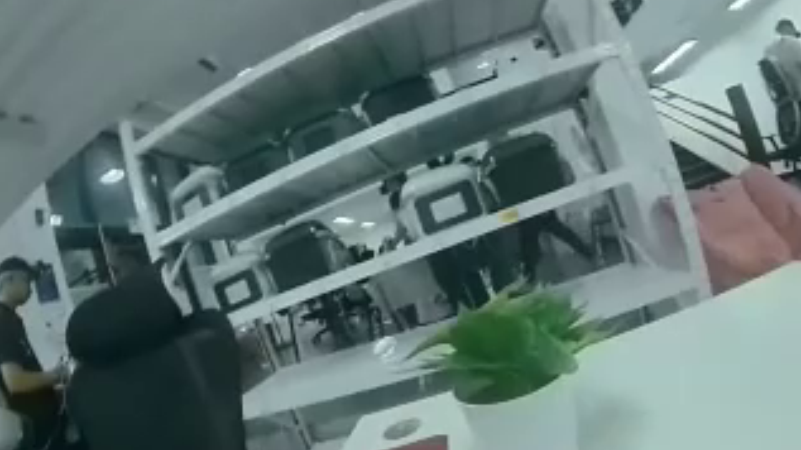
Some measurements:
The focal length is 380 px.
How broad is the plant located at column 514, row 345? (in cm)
7.8
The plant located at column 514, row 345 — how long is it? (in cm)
12.0
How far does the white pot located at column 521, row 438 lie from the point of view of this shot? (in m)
0.277
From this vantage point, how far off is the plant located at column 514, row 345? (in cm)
27.9
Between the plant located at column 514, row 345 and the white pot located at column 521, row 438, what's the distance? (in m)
0.075
